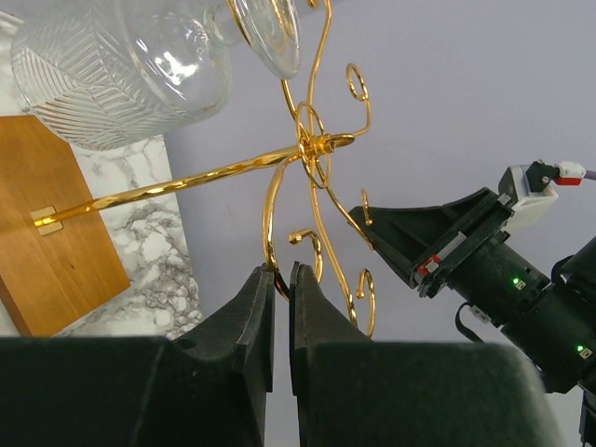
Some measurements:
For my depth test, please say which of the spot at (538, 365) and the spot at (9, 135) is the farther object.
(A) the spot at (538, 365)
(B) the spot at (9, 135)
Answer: B
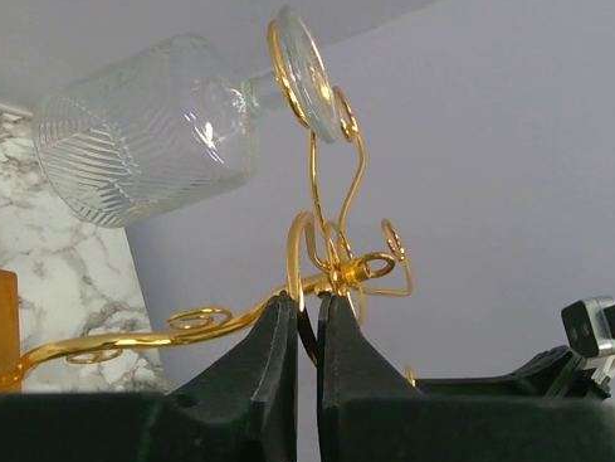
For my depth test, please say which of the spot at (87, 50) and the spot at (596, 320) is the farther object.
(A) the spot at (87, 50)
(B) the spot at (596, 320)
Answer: A
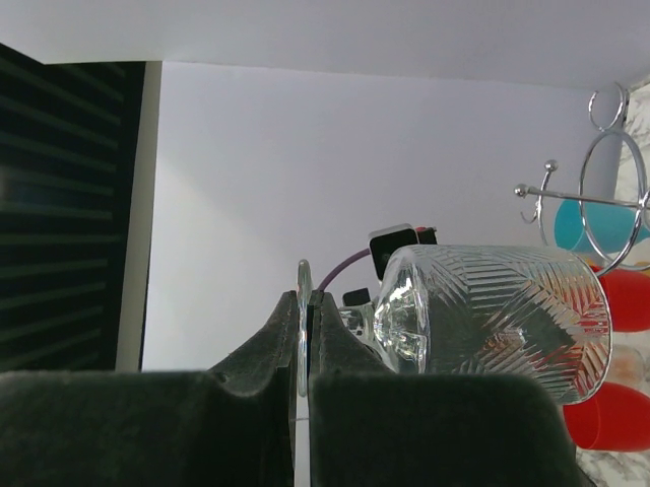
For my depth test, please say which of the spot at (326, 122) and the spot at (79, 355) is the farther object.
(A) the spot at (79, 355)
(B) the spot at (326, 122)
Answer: A
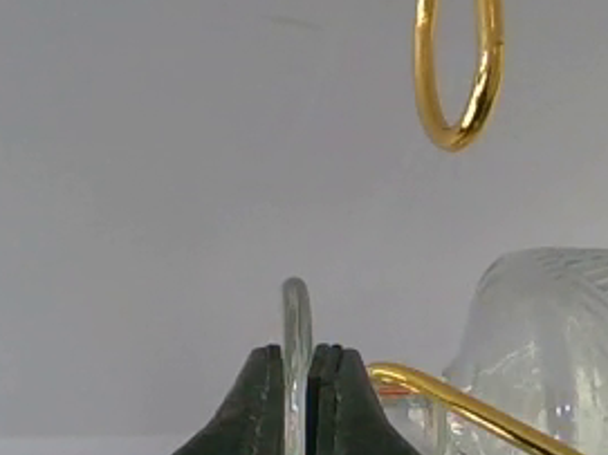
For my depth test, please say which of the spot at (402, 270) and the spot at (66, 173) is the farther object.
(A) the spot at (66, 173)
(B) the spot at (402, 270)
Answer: B
